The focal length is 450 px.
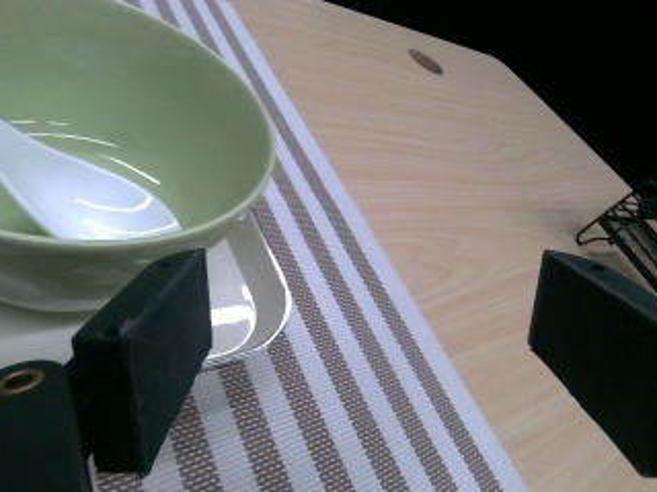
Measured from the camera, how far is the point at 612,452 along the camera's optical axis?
24.0cm

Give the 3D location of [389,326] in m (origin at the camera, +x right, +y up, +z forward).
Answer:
(0.030, -0.041, 0.223)

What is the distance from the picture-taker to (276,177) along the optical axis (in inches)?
10.20

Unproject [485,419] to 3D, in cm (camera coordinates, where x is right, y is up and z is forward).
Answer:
(7.6, -8.4, 21.4)

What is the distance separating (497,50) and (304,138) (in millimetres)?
1589

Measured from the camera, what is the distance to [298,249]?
23.0cm

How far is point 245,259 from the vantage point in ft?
0.660

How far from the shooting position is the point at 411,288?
25.2 centimetres

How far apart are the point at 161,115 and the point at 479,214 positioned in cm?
24.6

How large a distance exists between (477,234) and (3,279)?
0.935ft

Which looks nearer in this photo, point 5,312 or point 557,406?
point 5,312

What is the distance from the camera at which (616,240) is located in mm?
369

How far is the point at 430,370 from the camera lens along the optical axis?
0.217 meters

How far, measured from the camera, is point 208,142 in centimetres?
18.1

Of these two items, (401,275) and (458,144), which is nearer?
(401,275)

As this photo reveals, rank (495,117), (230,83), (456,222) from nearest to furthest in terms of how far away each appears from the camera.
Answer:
(230,83)
(456,222)
(495,117)

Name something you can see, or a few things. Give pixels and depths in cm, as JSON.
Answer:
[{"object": "bowl", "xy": [103, 113], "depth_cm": 18.5}]

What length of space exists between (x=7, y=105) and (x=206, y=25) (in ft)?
0.683
